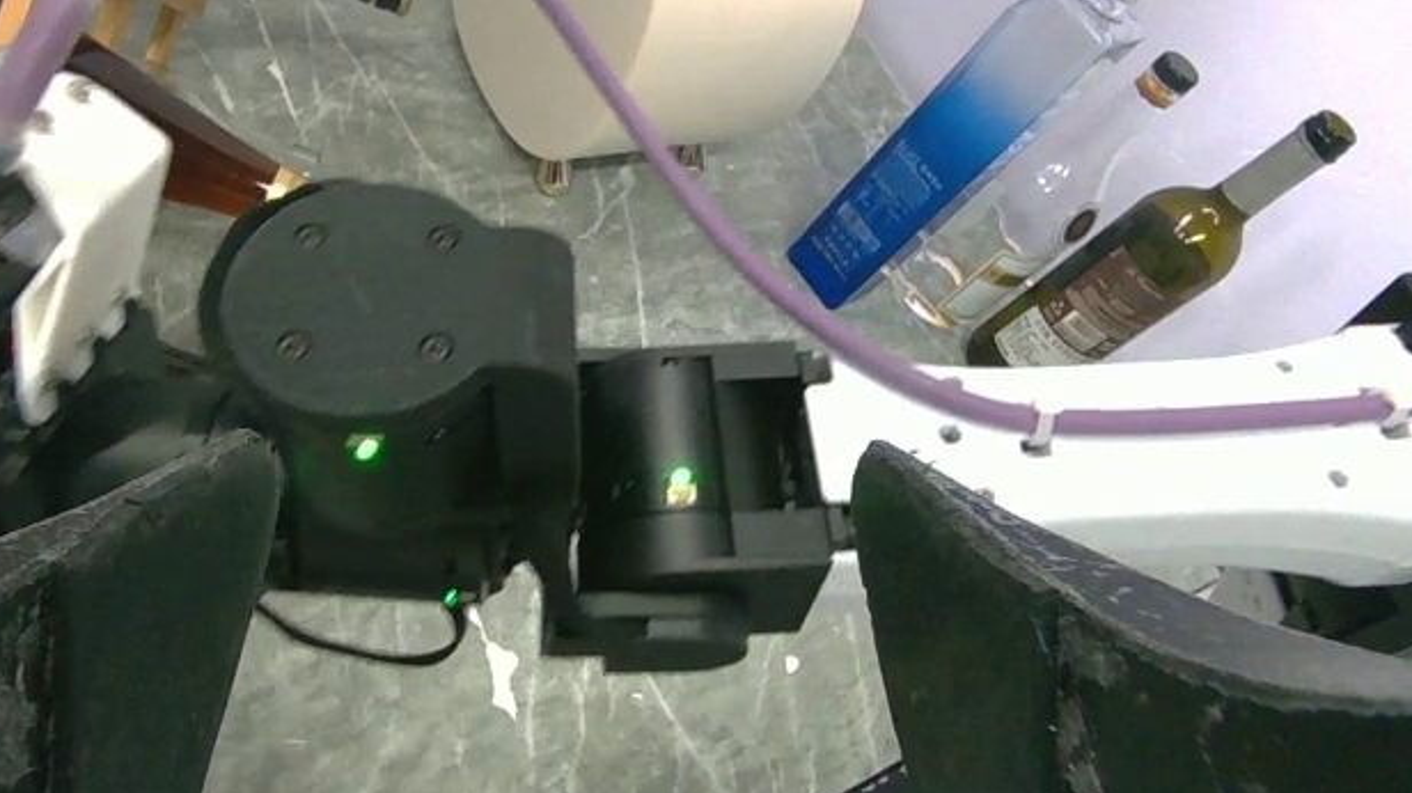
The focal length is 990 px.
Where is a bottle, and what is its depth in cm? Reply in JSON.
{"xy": [1161, 253], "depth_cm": 64.7}
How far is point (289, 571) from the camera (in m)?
0.246
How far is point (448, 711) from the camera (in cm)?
48.2
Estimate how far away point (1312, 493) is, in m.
0.252
